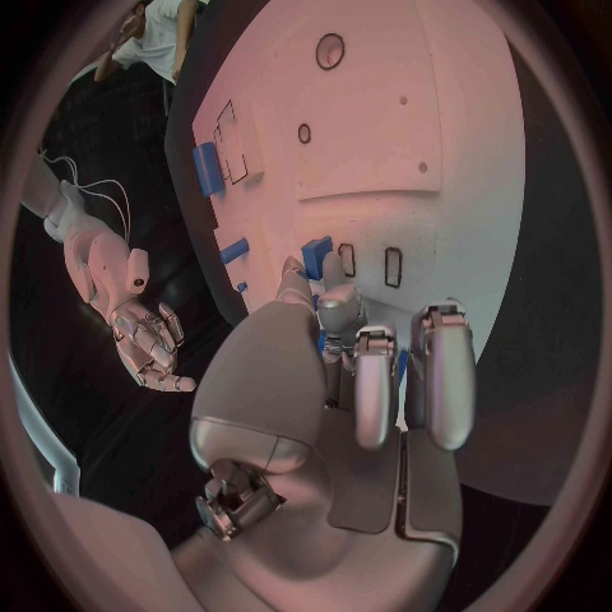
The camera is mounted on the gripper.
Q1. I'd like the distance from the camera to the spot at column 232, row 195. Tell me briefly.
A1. From the viewpoint of this photo, the spot at column 232, row 195 is 8.4 in away.

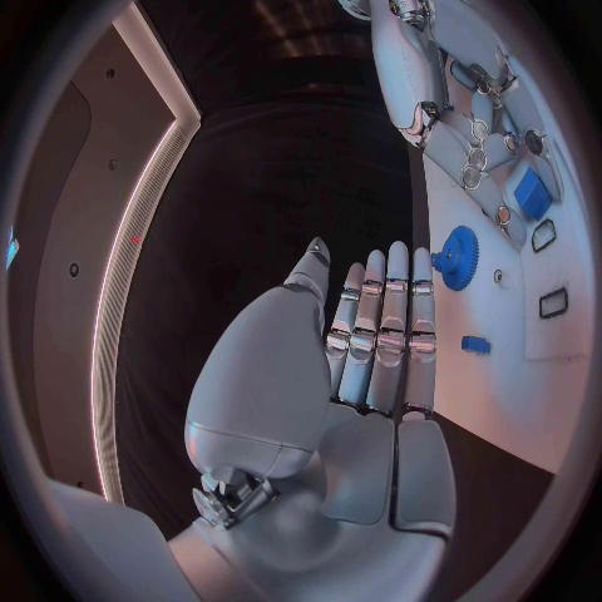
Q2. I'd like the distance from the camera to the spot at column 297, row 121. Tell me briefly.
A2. From the viewpoint of this photo, the spot at column 297, row 121 is 32.3 in away.

